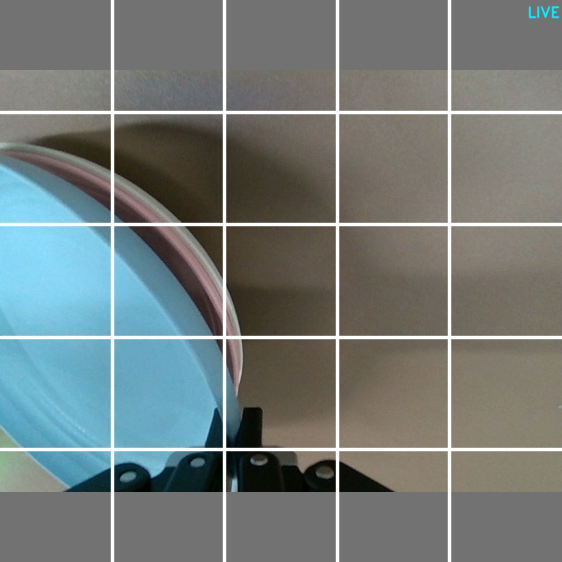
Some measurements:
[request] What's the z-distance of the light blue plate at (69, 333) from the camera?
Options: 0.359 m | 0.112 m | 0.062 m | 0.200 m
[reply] 0.200 m
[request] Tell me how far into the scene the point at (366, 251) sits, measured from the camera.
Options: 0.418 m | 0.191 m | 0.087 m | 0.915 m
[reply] 0.191 m
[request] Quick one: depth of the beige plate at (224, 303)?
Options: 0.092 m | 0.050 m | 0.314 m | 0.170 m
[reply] 0.170 m
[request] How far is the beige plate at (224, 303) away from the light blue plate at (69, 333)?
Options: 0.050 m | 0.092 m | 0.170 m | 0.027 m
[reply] 0.092 m
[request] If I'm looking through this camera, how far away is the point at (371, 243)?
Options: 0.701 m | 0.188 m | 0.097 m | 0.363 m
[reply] 0.188 m
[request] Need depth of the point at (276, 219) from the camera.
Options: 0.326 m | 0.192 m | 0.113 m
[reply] 0.192 m
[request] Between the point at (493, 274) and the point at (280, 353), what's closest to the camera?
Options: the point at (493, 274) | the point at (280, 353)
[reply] the point at (493, 274)
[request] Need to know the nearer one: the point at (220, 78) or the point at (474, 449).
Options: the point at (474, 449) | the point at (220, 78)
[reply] the point at (220, 78)
